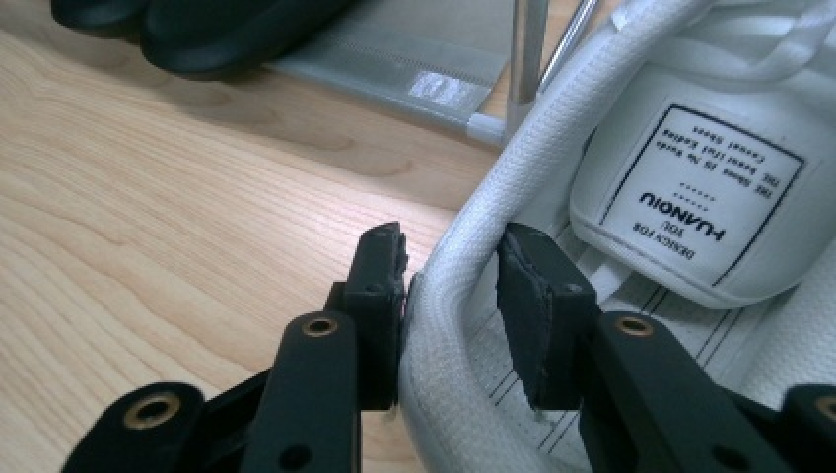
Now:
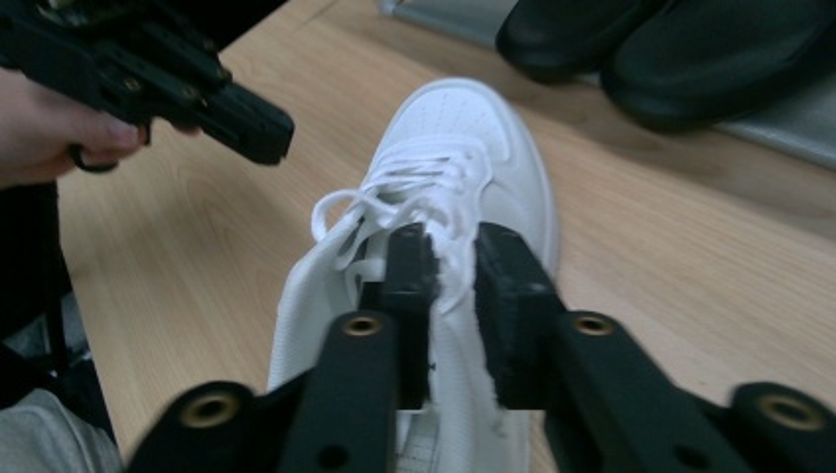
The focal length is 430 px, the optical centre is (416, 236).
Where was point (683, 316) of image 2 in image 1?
[225, 279]
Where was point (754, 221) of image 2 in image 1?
[294, 164]
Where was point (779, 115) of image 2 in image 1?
[319, 47]
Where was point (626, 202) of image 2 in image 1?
[192, 167]
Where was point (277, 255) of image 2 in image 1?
out of view
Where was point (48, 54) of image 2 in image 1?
out of view
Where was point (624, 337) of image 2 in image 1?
on the gripper
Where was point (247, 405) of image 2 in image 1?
on the gripper
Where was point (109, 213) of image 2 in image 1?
out of view
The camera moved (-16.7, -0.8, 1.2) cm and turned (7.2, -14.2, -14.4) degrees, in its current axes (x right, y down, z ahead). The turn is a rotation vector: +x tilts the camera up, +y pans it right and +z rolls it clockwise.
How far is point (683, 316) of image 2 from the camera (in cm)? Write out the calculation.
In image 1: (225, 279)
Lens distortion: small
With the camera's turn undone = (225, 279) rotated by (-7.2, 14.2, 14.4) degrees = (329, 295)
Shift in x = 329 - 683 = -354 px
Pixels from centre = 329 - 416 = -87 px
Depth = (focal length × move right - pixels from centre × move ahead) / shift = (430 × (-16.7) - (-87) × 1.2) / (-354) = (-7181 - (-104.4)) / (-354) = -7076.6 / (-354) = 20.0 cm
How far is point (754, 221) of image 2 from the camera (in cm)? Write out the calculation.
In image 1: (294, 164)
Lens distortion: small
With the camera's turn undone = (294, 164) rotated by (-7.2, 14.2, 14.4) degrees = (418, 206)
Shift in x = 418 - 754 = -336 px
Pixels from centre = 418 - 416 = 2 px
Depth = (focal length × move right - pixels from centre × move ahead) / shift = (430 × (-16.7) - 2 × 1.2) / (-336) = (-7181 - 2.4) / (-336) = -7183.4 / (-336) = 21.4 cm
